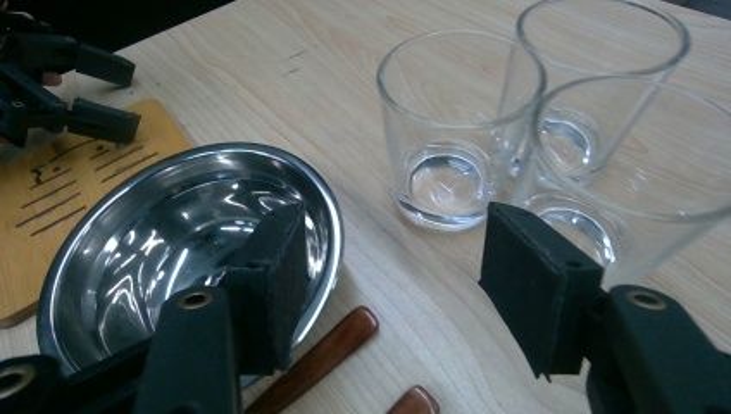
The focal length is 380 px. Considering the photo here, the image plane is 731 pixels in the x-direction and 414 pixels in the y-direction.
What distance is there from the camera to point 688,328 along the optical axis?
0.198 ft

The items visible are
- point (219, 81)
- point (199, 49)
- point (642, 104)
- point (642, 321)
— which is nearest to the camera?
point (642, 321)

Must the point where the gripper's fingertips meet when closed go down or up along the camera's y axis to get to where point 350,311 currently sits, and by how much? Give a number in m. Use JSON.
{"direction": "down", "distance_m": 0.047}

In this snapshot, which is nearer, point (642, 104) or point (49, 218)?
point (642, 104)

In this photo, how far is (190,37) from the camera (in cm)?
38.2

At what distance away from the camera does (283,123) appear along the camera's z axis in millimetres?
286

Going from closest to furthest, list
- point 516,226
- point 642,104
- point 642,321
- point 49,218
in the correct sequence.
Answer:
point 642,321 → point 516,226 → point 642,104 → point 49,218

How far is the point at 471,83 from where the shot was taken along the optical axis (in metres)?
0.20

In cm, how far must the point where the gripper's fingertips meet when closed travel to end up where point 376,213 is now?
11.5

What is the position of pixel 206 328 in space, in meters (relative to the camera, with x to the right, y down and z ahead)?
(-0.026, 0.020, 0.062)

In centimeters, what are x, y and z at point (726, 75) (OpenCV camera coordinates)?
(26.3, -9.6, 27.1)

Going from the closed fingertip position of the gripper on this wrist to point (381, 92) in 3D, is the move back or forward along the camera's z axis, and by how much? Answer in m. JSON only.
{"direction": "forward", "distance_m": 0.050}

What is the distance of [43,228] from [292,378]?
19.3 cm

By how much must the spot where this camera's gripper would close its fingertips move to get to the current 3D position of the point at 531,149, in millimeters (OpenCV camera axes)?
(53, -28, 26)

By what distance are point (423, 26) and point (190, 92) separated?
218mm

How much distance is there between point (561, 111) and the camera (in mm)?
166

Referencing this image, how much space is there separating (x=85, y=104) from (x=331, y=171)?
0.555 feet

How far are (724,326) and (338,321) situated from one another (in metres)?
0.18

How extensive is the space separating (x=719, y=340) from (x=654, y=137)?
9.8cm

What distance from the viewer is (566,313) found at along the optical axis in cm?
7.4

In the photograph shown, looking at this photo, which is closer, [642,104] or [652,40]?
[642,104]

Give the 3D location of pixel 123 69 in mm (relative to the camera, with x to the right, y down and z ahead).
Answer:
(-212, -120, 326)

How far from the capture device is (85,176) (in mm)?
260

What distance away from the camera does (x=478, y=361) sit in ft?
0.56

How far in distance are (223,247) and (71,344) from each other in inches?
3.10

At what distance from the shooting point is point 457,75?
0.653ft

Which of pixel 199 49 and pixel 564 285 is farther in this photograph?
pixel 199 49
